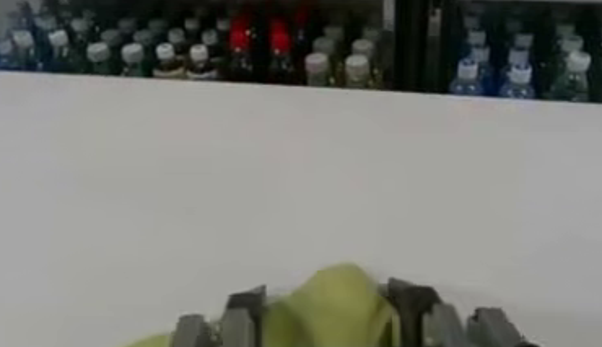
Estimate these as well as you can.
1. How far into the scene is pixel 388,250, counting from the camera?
25.6 centimetres.
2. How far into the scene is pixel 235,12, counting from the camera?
105.6 centimetres.
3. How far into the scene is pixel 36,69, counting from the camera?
107.5 centimetres.
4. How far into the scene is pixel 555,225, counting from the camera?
25.9 centimetres.
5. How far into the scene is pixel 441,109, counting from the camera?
34.9 centimetres.
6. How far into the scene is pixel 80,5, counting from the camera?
115.4 centimetres.
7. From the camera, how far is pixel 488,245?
25.2 centimetres.
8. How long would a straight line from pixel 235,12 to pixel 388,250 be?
88.9 centimetres.
